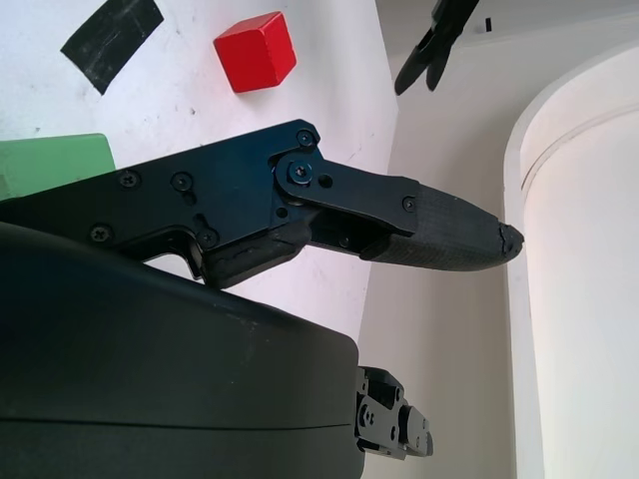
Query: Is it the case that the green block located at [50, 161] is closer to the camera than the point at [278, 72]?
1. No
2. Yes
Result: 2. Yes
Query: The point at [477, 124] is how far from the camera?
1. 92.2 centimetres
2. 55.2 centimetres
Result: 1. 92.2 centimetres
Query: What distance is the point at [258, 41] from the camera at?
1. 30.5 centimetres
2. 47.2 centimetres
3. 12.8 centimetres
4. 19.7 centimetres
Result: 1. 30.5 centimetres
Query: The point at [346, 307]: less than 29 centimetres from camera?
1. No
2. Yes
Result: 1. No
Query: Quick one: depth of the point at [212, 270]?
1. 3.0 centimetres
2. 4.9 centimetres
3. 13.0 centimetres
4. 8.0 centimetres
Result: 4. 8.0 centimetres
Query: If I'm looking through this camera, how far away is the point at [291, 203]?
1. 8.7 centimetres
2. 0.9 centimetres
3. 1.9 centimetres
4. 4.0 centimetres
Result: 1. 8.7 centimetres
